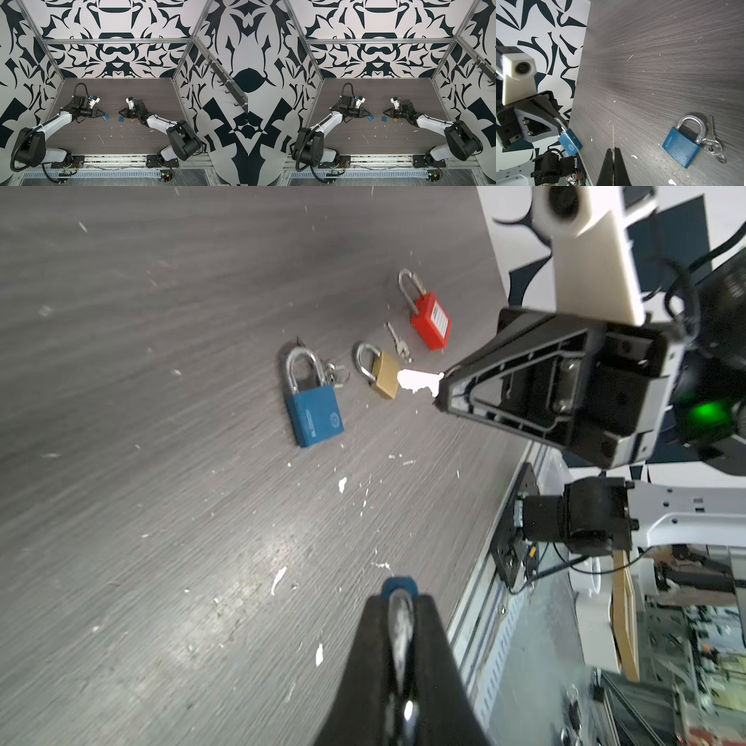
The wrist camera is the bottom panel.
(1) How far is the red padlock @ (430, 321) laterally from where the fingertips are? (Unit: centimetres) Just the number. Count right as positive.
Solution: 4.0
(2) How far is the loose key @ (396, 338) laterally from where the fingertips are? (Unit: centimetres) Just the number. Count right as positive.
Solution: 0.4
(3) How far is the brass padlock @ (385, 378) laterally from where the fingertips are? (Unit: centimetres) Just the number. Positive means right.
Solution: -0.6
